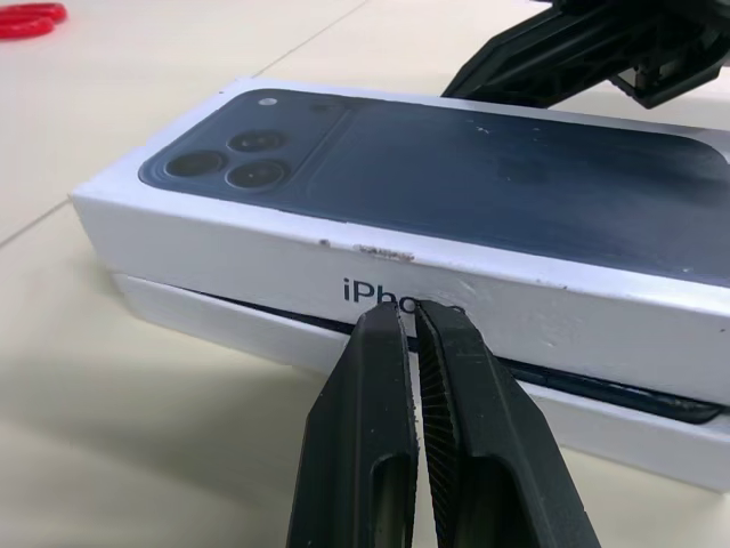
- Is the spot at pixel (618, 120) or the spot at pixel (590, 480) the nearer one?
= spot at pixel (590, 480)
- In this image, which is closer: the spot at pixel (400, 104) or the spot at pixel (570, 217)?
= spot at pixel (570, 217)
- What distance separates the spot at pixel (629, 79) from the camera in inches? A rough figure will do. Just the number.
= 6
